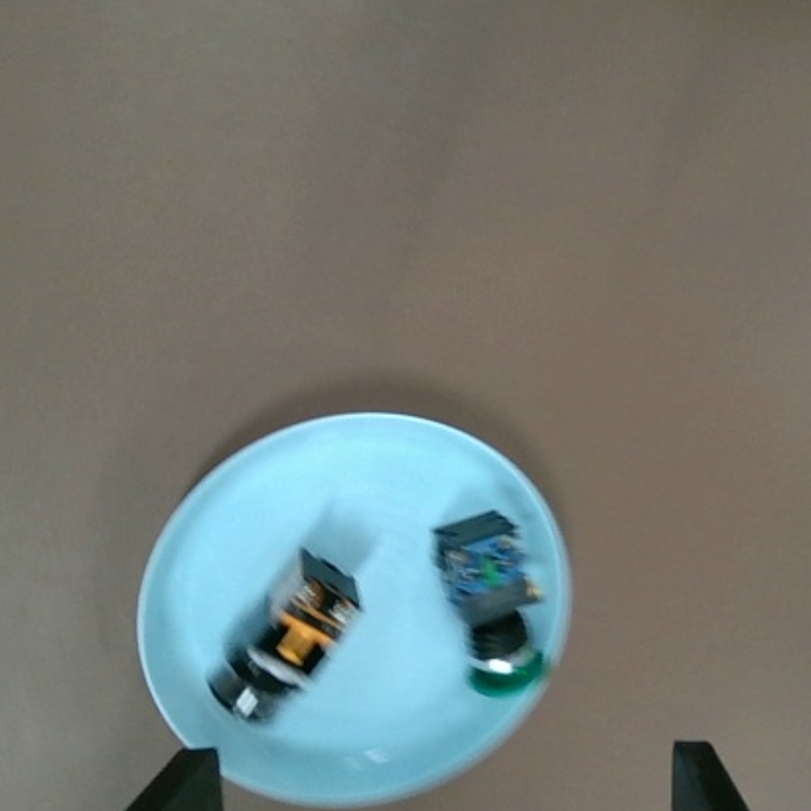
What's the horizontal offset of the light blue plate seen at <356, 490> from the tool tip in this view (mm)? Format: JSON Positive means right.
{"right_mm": -52}

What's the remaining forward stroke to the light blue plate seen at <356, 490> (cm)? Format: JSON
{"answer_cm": 17.1}

